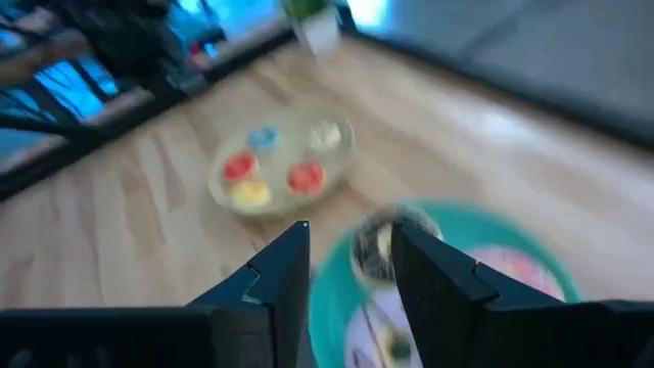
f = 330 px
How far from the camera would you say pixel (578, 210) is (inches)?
Approx. 12.0in.
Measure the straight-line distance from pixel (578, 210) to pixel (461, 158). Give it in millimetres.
Approx. 121mm.
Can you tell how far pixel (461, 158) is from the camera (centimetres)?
Approx. 38.0cm.
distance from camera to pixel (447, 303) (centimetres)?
Approx. 6.9cm.
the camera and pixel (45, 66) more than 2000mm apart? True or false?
False.
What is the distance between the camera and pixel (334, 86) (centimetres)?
Approx. 55.3cm.
